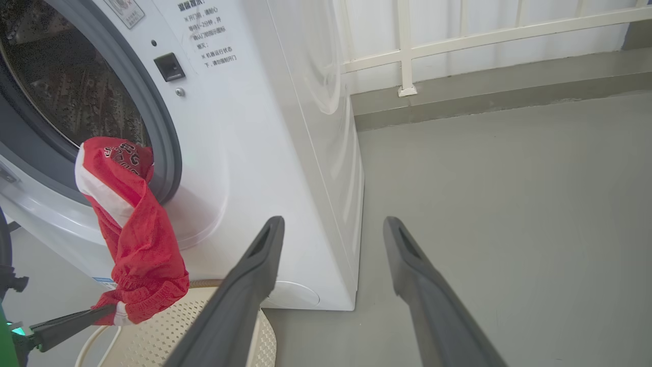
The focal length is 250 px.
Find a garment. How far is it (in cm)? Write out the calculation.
Position in the image: (132, 239)
Endpoints: (120, 138), (144, 320)
Size in pixels = √((144 − 120)² + (320 − 138)²) = 184 px
True size ≈ 22.9 cm
Depth = focal length × true size ÷ size in pixels = 250 × 22.9 ÷ 184 = 31.1 cm
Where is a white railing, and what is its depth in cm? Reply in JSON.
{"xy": [407, 46], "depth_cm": 85.3}
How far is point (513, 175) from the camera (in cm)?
62.6
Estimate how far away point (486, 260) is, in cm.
46.8
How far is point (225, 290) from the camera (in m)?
0.068
